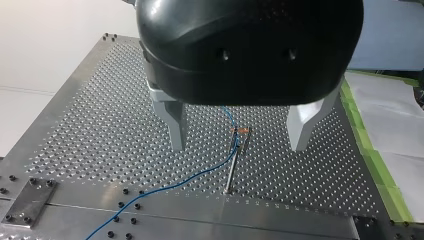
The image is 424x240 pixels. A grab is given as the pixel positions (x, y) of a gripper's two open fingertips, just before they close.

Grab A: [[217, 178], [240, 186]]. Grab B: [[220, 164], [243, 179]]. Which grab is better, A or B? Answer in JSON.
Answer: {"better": "B", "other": "misses"}

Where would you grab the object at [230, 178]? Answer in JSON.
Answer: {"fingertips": [[224, 169], [239, 174]]}

